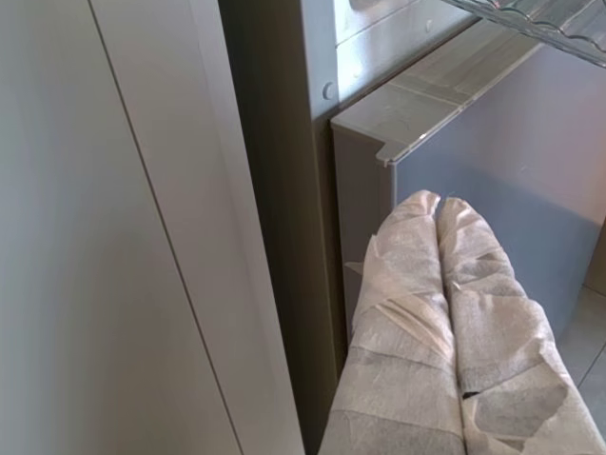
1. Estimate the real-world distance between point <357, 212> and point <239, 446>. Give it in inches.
9.4 in
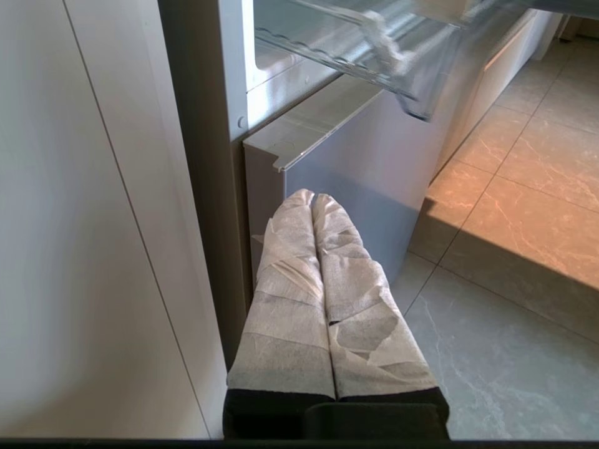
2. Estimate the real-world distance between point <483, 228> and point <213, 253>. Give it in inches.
46.7 in
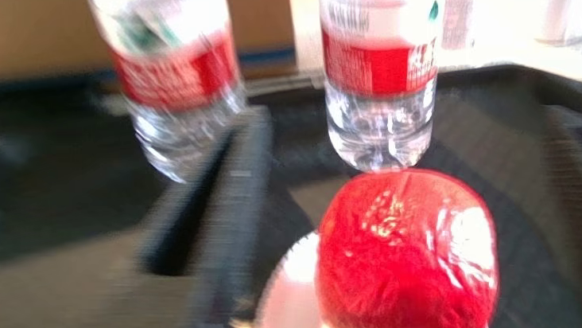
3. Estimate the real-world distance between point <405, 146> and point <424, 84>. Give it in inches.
1.7 in
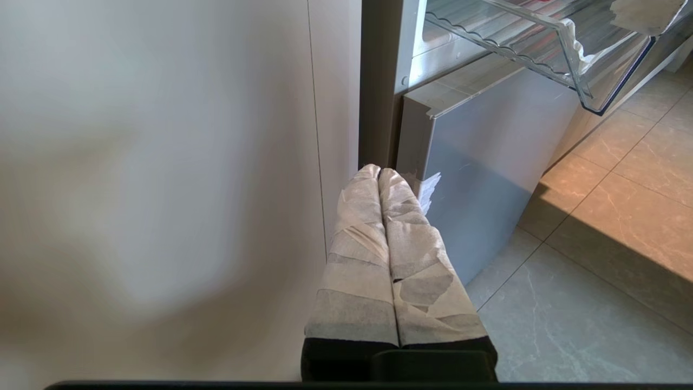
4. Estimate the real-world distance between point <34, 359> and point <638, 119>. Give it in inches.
90.4 in
